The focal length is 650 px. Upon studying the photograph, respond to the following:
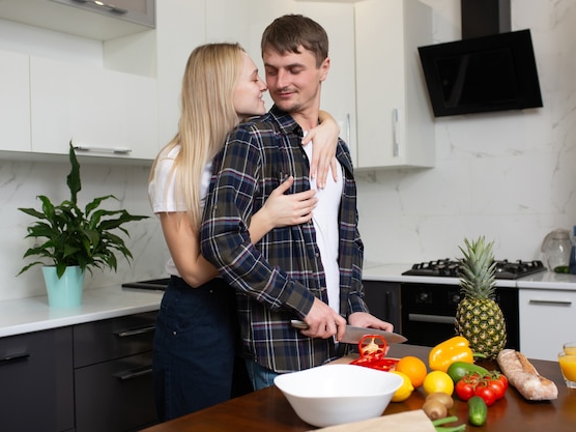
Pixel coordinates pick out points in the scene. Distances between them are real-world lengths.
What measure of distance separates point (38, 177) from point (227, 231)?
178 centimetres

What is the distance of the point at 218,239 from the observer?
59.4 inches

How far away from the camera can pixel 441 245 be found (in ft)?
12.3

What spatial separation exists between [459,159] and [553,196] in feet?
1.79

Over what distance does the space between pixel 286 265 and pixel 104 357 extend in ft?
3.75

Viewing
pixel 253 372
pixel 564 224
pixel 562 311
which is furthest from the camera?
pixel 564 224

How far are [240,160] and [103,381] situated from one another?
1.30 m

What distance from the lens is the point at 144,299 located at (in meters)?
2.77

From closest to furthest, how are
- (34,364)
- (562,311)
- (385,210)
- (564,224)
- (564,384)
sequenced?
(564,384) → (34,364) → (562,311) → (564,224) → (385,210)

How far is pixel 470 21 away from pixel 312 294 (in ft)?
7.96

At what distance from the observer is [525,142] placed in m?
3.48

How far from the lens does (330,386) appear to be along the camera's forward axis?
1.24 meters

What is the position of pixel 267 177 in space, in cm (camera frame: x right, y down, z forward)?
(-5, -10, 170)

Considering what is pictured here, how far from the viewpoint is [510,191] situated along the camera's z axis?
352 centimetres

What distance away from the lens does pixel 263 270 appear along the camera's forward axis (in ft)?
5.01

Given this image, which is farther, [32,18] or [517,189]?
[517,189]

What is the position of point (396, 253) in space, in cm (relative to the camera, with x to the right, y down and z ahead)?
(65, 22, 392)

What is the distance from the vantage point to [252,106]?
188 cm

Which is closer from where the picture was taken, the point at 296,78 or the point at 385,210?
the point at 296,78

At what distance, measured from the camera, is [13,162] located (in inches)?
113

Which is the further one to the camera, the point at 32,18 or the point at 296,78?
the point at 32,18

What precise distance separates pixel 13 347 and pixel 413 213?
2.40 m

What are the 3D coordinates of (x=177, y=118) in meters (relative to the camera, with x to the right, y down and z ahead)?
(-0.54, -0.47, 3.18)
